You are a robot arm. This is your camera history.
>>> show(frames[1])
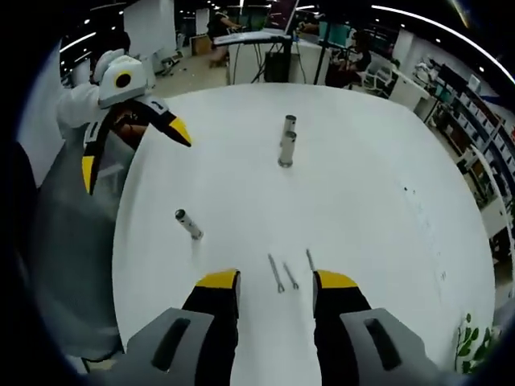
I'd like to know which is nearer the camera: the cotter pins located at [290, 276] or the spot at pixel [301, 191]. cotter pins located at [290, 276]
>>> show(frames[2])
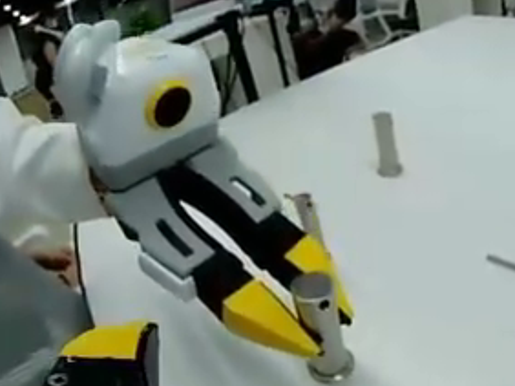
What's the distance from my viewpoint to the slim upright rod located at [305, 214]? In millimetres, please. 277
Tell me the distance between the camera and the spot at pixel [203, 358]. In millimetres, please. 256
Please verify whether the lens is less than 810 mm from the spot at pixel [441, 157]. yes
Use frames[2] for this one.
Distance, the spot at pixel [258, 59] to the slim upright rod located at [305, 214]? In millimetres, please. 2069
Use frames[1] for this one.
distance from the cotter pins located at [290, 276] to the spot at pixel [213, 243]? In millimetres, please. 109
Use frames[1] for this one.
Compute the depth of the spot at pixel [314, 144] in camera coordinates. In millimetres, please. 328
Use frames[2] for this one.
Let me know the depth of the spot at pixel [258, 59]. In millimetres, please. 2185
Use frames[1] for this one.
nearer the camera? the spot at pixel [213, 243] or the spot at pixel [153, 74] spot at pixel [213, 243]
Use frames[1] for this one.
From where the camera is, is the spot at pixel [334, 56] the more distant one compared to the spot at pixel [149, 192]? yes
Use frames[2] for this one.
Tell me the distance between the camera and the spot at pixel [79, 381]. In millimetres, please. 112
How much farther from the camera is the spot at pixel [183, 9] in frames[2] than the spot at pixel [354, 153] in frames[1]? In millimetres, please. 566
